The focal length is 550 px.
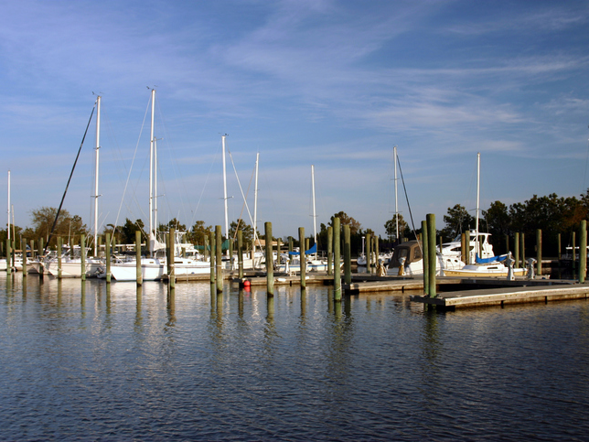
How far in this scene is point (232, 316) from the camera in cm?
2495

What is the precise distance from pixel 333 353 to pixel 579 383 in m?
6.73

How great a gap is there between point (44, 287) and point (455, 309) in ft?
99.9

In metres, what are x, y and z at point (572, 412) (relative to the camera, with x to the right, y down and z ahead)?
(5.64, 3.87, 11.03)

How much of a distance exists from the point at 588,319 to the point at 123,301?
23.2 m

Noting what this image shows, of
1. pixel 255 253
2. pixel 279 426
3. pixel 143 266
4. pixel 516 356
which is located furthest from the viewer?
pixel 255 253

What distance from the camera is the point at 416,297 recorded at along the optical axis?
83.7 feet

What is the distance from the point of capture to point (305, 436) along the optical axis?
10.2 metres

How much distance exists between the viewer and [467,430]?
1019 cm

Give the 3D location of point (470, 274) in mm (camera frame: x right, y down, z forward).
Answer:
(12460, 3759, 38731)

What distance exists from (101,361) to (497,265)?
102 feet

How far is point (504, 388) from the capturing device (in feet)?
41.6

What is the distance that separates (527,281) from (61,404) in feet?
89.6

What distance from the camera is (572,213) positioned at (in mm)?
78771

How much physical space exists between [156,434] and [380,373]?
6.11m

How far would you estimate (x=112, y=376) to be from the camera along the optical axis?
14.5 m

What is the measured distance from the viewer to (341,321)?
22848mm

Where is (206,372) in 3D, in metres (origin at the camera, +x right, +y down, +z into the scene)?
(-2.34, 4.03, 14.70)

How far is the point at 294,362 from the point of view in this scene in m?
15.6

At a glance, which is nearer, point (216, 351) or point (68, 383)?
point (68, 383)

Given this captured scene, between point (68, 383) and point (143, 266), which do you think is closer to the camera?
point (68, 383)

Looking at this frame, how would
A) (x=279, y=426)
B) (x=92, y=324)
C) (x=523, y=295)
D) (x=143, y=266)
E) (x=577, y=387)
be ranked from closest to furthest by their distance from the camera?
(x=279, y=426), (x=577, y=387), (x=92, y=324), (x=523, y=295), (x=143, y=266)

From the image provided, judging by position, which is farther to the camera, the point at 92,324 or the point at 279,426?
the point at 92,324
